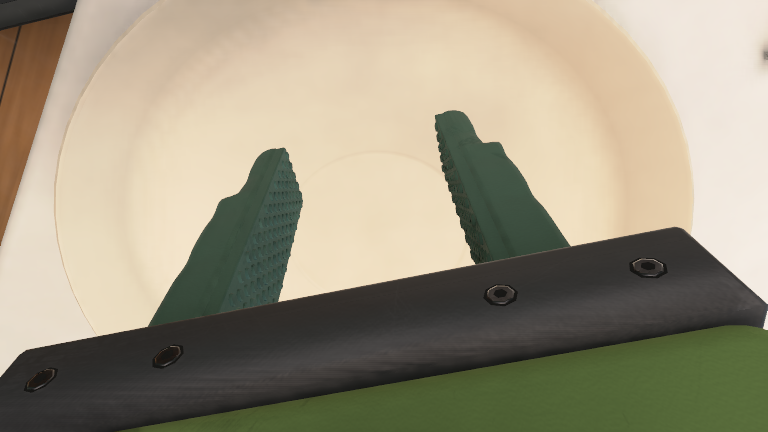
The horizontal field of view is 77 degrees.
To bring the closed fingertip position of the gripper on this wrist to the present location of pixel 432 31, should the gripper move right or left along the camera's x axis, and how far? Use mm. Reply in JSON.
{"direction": "right", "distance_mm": 32}

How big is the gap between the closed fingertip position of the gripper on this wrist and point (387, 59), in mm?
101

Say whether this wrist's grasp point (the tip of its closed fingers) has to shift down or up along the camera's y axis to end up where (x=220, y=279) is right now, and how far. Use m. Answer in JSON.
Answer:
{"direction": "down", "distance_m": 0.036}

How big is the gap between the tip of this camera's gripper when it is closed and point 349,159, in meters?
0.119

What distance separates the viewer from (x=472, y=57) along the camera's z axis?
0.261 m

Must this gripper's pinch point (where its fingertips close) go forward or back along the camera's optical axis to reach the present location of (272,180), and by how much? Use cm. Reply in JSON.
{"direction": "back", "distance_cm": 2.9}

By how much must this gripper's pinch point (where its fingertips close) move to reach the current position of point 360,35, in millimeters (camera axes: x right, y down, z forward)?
(-6, -74, 69)

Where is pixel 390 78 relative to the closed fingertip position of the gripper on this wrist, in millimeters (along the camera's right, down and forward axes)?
(10, -55, 84)

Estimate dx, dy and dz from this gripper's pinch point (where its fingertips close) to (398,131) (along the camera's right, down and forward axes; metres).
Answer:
(0.016, -0.029, 0.106)

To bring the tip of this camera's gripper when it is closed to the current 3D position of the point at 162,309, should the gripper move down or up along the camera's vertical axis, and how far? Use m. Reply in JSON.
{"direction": "down", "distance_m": 0.042}

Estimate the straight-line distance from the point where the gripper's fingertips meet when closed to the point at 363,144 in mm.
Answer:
113

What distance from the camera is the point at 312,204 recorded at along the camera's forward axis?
0.317 m

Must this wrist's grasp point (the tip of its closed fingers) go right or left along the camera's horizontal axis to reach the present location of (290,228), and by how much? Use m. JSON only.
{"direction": "left", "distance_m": 0.025}

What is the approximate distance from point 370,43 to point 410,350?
22.2 centimetres

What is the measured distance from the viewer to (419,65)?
0.264m

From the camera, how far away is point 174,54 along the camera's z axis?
23.7 centimetres

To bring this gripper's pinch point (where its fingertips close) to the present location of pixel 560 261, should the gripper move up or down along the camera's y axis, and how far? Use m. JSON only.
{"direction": "down", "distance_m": 0.028}

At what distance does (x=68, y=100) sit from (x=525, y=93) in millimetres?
268

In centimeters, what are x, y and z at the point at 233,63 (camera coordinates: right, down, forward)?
(-8.1, -8.2, 25.7)
